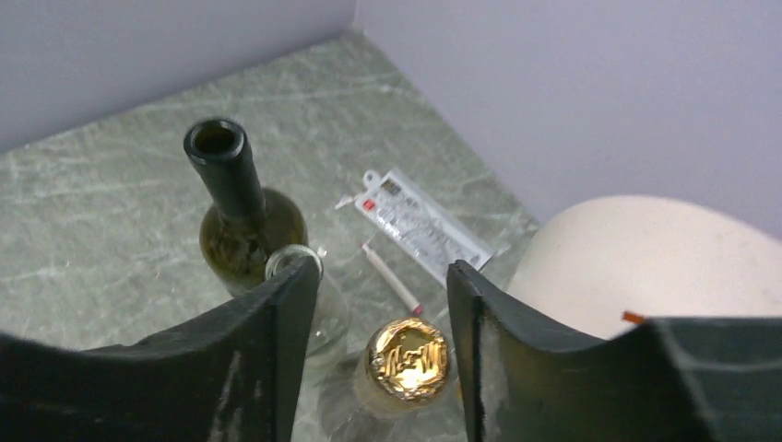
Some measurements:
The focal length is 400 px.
> Should the end effector go left or right so it's aligned with the bottle at <254, 220>?
left
> How much farther forward along the tool axis is the bottle at <254, 220> than the fingertips, in centimeters? Digits only.
7.9
